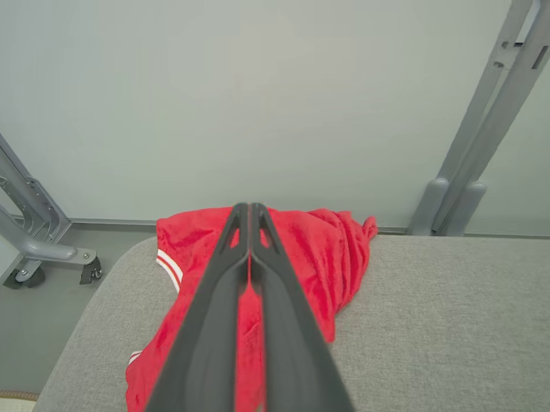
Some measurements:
### Which is nearer to the camera, would you say: pixel (337,75) or the garment seen at (321,257)?
the garment seen at (321,257)

### Which is nearer to the camera, would you say: pixel (481,177) or pixel (82,17)?
pixel (82,17)

### Which is nearer to the camera, would you say: pixel (172,234) or pixel (151,331)?
pixel (151,331)

### Which is nearer to the camera, would you say: pixel (377,129) or pixel (502,366)?
pixel (502,366)

### Roughly how far is the garment seen at (321,257) from pixel (172,234) in the actual scene? Use centimetres.
17.8 cm

### Measure pixel (481,177) to pixel (151,331), straight line. Use centimetres.
65.0 cm

